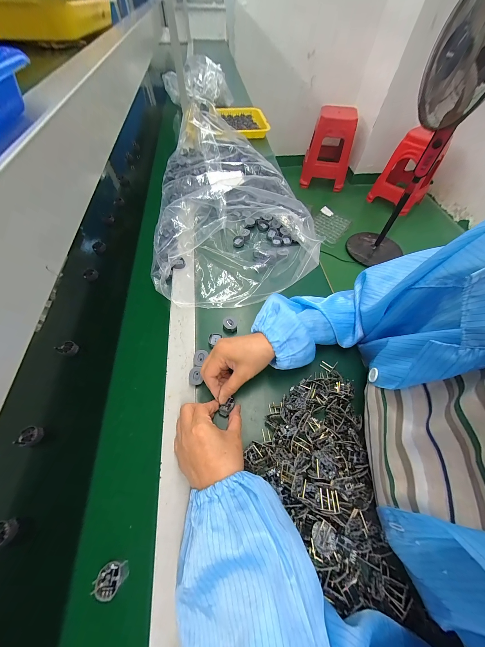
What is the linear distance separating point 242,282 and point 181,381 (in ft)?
0.79

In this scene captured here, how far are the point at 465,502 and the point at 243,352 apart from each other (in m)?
0.25

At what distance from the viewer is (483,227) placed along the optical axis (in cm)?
21.0

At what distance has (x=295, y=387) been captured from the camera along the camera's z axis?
363 millimetres

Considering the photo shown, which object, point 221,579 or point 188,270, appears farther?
point 188,270

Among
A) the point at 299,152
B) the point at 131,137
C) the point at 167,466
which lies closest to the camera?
the point at 167,466

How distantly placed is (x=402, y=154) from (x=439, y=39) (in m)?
0.87

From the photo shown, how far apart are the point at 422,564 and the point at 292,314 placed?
26.8 cm

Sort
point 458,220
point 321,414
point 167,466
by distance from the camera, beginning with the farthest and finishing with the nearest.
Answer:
point 458,220 > point 321,414 > point 167,466

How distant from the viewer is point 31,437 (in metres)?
0.32

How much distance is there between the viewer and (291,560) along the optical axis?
7.74 inches

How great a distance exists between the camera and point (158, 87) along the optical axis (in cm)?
198.4

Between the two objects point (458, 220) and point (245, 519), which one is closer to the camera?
point (245, 519)

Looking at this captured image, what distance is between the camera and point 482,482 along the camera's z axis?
7.22 inches

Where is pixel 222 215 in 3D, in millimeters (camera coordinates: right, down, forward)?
(-51, -278, 570)

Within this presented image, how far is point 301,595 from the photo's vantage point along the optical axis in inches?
7.28

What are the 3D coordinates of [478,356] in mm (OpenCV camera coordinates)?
(197, 27, 184)

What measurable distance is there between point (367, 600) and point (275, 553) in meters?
0.15

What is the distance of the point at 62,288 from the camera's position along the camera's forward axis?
1.908 feet

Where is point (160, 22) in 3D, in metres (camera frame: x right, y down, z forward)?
(-0.312, -1.137, 0.839)

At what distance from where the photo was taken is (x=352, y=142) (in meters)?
1.93

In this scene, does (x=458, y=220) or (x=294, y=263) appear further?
(x=458, y=220)

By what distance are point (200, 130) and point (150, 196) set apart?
255 millimetres
